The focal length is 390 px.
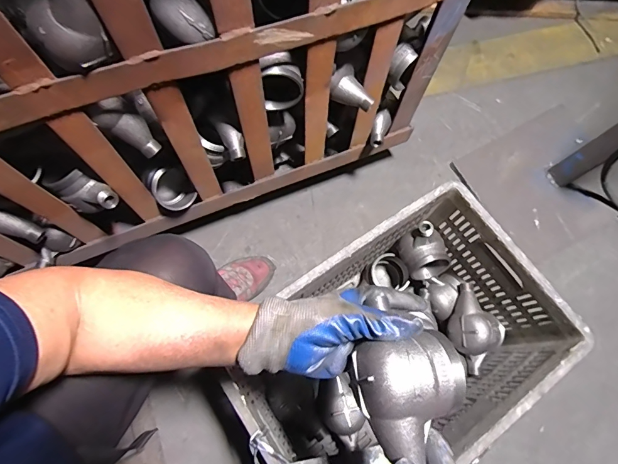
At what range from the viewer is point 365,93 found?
59.4cm

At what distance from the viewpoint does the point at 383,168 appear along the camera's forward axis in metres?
0.923

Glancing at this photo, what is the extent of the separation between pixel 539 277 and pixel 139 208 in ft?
2.115

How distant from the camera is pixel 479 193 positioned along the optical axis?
914 millimetres

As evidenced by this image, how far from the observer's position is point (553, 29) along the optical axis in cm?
108.1

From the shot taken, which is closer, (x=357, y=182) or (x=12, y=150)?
(x=12, y=150)

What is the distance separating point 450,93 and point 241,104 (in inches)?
26.86

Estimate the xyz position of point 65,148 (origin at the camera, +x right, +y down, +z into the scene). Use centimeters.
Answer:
(-32.8, -11.2, 51.9)

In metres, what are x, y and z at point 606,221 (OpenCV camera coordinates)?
(0.686, -0.024, 0.889)

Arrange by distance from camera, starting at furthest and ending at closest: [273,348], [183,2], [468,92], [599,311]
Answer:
[468,92] > [599,311] > [183,2] > [273,348]

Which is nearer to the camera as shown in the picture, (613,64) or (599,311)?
(599,311)

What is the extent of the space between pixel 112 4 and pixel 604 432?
1063 millimetres

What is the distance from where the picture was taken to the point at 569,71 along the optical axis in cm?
105.0

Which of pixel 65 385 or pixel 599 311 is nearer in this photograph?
pixel 65 385

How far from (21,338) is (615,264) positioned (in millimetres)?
1075

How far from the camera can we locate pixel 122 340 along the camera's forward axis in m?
0.318

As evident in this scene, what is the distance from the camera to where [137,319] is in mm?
323

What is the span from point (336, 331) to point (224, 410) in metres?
0.514

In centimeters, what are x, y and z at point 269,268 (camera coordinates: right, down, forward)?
(-8.4, 7.6, 81.1)

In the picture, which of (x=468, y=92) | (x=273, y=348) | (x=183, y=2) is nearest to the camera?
(x=273, y=348)

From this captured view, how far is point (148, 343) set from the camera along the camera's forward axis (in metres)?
0.322

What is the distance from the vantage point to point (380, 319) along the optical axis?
33.2 centimetres

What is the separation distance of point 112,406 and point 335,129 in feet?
1.715
